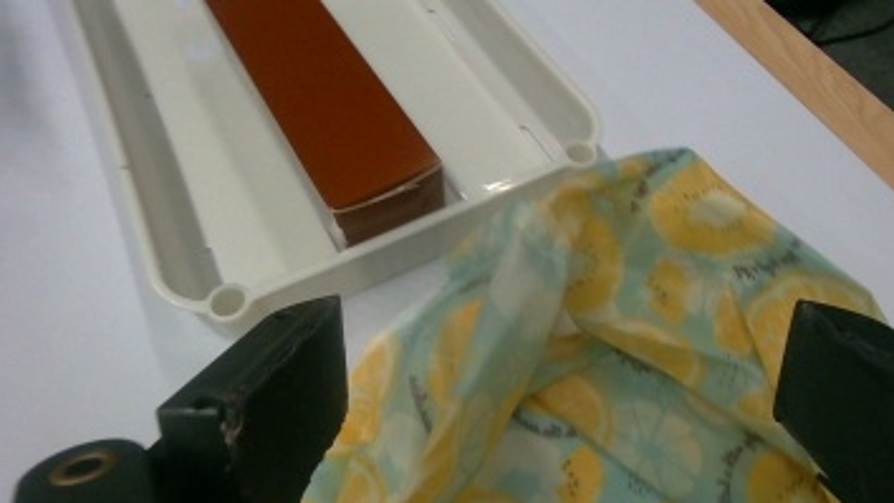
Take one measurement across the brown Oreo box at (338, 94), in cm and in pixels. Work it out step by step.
Physical span ≈ 4.8 cm
Opposite edges: (281, 128), (375, 73)
Apparent span = √((375 - 281)² + (128 - 73)²) = 109 px
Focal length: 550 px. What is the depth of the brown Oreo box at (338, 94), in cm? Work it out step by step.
Depth = focal length × physical span / apparent span = 550 × 4.8 / 109 = 24.2 cm
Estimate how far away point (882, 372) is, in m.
0.072
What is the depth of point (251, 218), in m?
0.267
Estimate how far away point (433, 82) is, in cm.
32.1
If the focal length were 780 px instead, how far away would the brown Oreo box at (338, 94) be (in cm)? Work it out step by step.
Depth = focal length × physical span / apparent span = 780 × 4.8 / 109 = 34.3 cm
